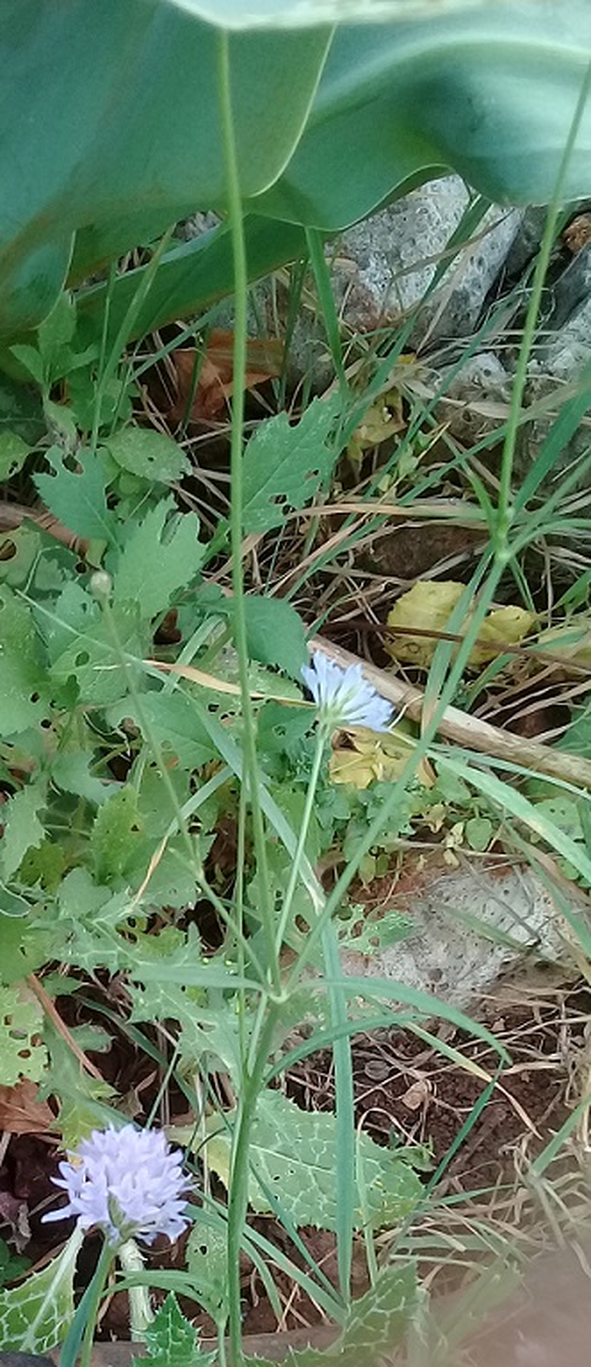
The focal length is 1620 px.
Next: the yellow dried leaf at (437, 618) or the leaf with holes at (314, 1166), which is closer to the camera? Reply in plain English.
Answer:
Out of the yellow dried leaf at (437, 618) and the leaf with holes at (314, 1166), closest to the camera is the leaf with holes.
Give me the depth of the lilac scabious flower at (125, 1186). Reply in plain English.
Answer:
Along the camera's viewing axis, the lilac scabious flower at (125, 1186) is 41.9cm out.
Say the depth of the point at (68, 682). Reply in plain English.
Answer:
Along the camera's viewing axis, the point at (68, 682) is 52.3cm out.
